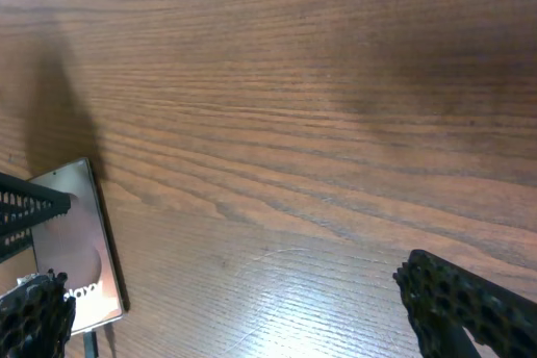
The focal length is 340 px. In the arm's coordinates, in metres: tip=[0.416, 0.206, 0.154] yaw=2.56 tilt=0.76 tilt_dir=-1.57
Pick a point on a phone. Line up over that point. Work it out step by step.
Phone: pixel (73, 247)
Where the gripper would land: (329, 259)
Offset right in the picture: about -0.245 m
Offset up in the picture: about 0.002 m
Picture right, in the arm's axes = (cos(yaw), sin(yaw)) = (cos(2.56), sin(2.56)) = (-0.836, 0.549)
Picture up, in the arm's axes = (-sin(yaw), cos(yaw)) = (-0.549, -0.836)
Move = offset right * picture right + offset up * picture up = -0.245 * (-0.836, 0.549) + 0.002 * (-0.549, -0.836) = (0.204, -0.136) m
New position = tip + move = (0.416, 0.206) + (0.204, -0.136) = (0.620, 0.070) m
Distance to move = sqrt(0.204^2 + (-0.136)^2) = 0.245 m
Lined up before moving (within 0.02 m)? 0.245 >= 0.02, so no
